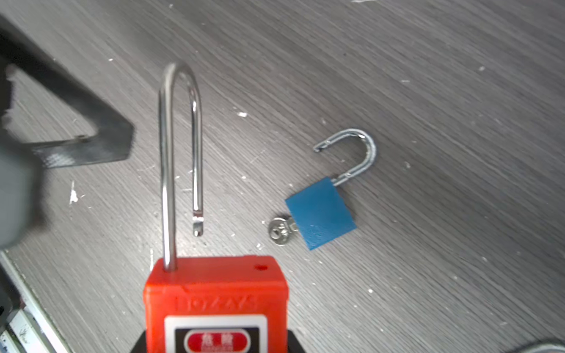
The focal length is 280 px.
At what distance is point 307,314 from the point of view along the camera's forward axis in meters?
0.214

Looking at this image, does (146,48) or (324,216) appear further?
(146,48)

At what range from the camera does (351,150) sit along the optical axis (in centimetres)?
22.0

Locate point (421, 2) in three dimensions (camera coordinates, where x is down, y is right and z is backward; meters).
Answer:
(-0.110, 0.089, -0.221)

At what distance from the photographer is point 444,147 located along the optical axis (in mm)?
215

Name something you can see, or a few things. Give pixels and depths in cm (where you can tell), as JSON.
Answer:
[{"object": "blue padlock", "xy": [321, 213], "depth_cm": 20.5}, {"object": "red lockout padlock", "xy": [216, 321], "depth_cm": 7.1}, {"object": "open shackle", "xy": [180, 146]}]

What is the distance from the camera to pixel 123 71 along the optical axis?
0.239 m

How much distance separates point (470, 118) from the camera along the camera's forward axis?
215 millimetres

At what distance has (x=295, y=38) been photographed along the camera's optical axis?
0.227m

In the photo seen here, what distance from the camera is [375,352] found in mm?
210

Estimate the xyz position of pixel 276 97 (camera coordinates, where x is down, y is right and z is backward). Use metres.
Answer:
(-0.057, -0.007, -0.226)

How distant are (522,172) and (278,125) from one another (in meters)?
0.151

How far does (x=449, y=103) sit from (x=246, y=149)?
137mm

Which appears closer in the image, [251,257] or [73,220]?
[251,257]

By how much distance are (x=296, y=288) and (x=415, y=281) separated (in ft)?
0.252

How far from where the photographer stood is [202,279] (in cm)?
7.3

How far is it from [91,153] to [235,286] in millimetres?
87
